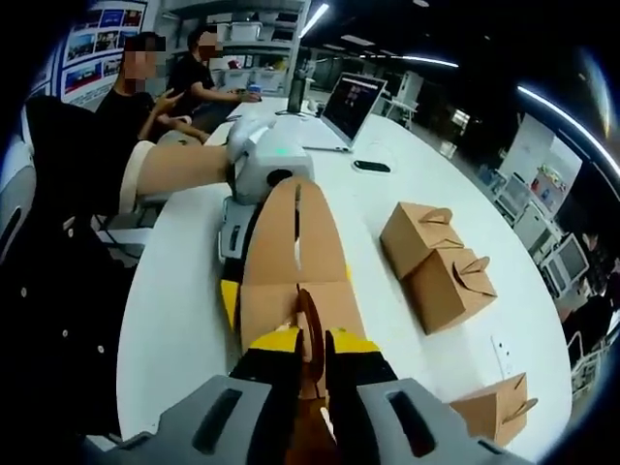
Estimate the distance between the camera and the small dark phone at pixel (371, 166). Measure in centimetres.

About 54.5 centimeters

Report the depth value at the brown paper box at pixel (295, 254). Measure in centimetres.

About 16.9 centimeters

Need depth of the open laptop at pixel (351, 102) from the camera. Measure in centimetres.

About 59.8 centimeters

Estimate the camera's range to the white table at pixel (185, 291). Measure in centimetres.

About 21.7 centimeters

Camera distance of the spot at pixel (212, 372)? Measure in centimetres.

About 16.0 centimeters

